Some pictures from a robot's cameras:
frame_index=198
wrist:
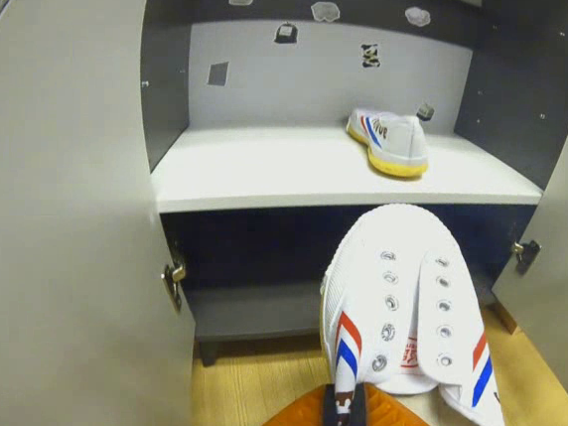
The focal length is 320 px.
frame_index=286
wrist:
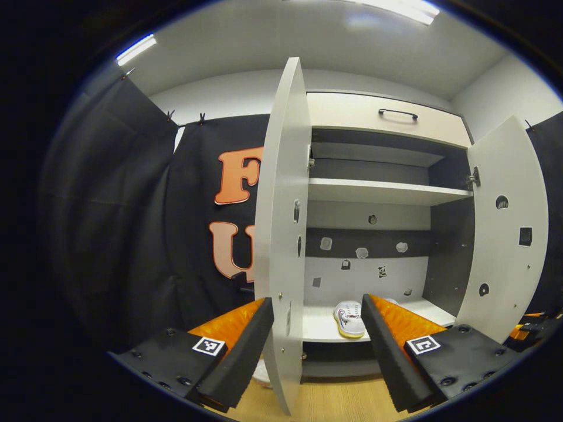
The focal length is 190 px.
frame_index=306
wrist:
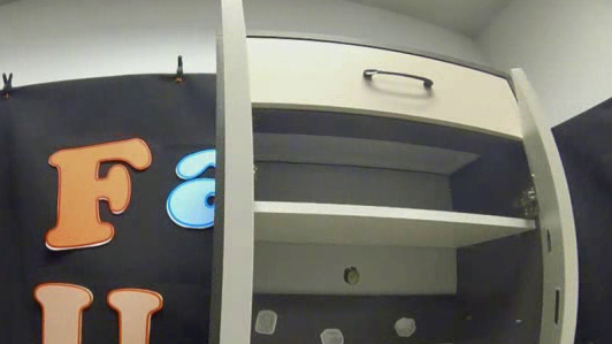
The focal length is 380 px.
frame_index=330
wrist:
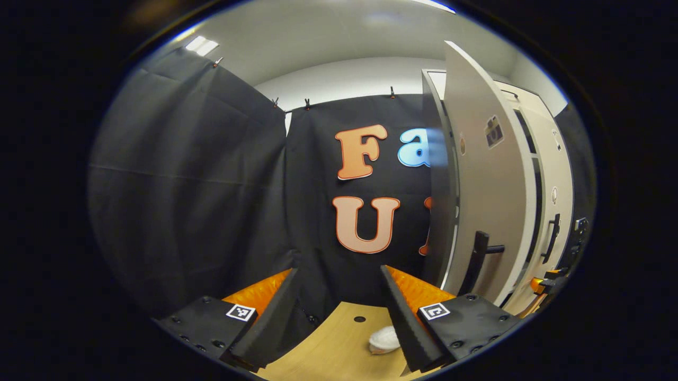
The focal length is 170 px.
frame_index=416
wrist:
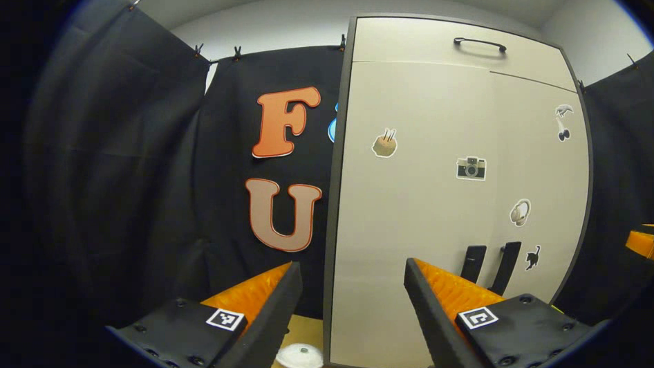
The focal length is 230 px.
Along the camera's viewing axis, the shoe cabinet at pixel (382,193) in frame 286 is 49.6 cm out.
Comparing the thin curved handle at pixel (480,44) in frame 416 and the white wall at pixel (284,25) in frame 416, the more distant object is the white wall.
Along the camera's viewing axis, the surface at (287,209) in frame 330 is 92.3 cm out.
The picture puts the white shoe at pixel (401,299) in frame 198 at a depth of 14.0 cm.
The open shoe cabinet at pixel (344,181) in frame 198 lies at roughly 32.8 cm from the camera.
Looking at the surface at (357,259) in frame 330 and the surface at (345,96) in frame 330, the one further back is the surface at (345,96) in frame 330.
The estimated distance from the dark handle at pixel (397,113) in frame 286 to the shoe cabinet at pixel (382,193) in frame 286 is 29.7 cm.
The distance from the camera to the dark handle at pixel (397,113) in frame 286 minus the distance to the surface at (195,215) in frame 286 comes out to -48.8 cm.
